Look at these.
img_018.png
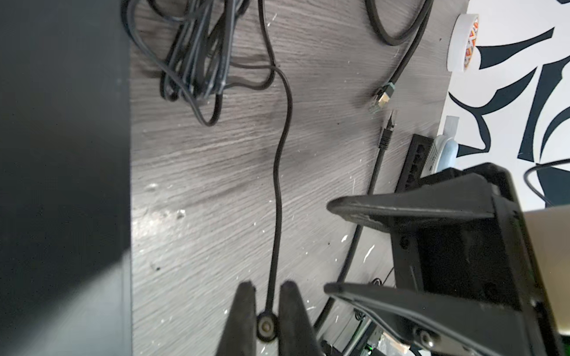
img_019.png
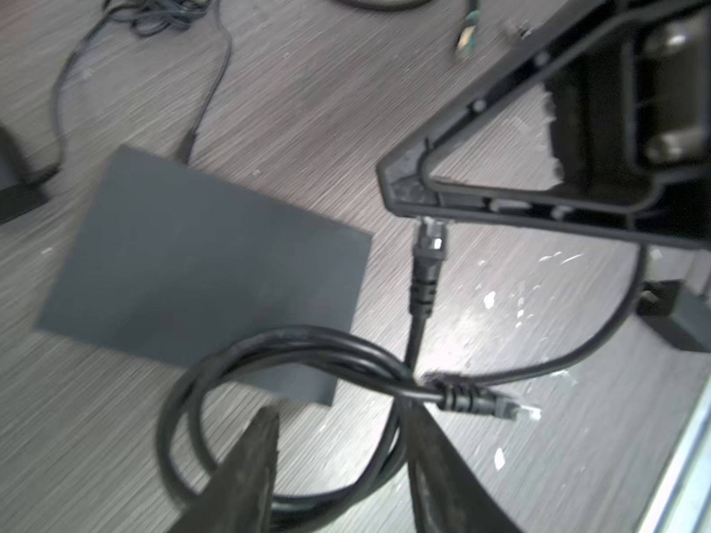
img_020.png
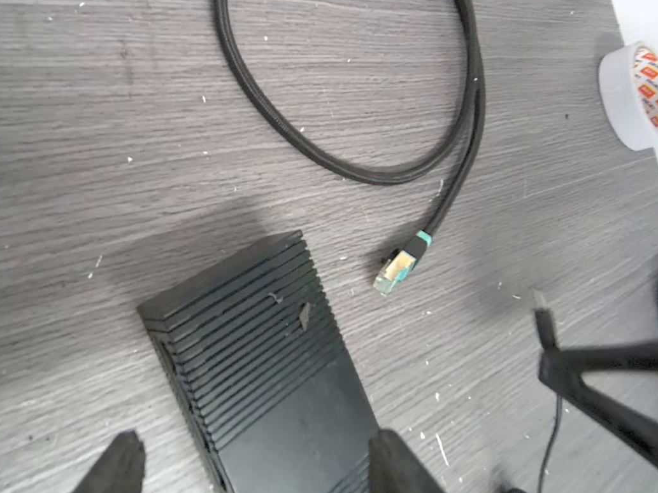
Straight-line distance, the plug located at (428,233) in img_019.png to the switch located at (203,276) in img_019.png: 13 cm.
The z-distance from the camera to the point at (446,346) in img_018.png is 16 cm.
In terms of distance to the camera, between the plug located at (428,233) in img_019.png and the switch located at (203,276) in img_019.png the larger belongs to the switch.
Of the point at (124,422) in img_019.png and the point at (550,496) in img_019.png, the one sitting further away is the point at (550,496) in img_019.png.
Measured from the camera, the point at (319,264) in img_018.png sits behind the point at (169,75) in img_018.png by 19 cm.
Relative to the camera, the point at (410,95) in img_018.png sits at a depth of 38 cm.
